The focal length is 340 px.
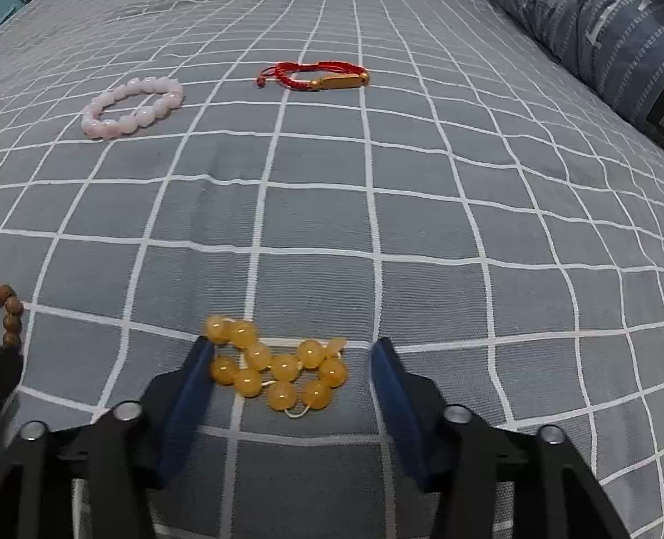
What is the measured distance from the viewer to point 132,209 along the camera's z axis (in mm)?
135

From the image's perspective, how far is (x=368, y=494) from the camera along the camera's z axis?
8.8 cm

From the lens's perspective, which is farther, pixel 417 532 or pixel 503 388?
pixel 503 388

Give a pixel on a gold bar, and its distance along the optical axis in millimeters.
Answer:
[339, 82], 208 millimeters

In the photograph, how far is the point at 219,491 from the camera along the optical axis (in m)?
0.083

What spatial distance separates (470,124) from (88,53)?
41.6cm

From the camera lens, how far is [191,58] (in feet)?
0.782

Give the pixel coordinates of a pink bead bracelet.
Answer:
(132, 108)

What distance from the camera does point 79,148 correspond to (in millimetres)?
155

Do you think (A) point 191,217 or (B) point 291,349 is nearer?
(B) point 291,349

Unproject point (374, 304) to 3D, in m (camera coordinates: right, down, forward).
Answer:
(0.016, 0.013, 0.126)

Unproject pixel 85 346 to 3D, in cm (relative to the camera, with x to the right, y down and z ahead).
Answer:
(-8.9, 2.9, 9.9)

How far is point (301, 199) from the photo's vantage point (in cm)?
14.9

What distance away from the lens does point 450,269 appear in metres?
0.138

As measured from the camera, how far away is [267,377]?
0.105 m

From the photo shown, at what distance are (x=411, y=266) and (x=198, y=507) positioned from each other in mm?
117

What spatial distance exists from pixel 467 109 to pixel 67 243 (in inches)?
10.38

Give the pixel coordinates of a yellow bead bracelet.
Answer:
(279, 367)

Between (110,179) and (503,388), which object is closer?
(503,388)

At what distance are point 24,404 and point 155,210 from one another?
0.102m
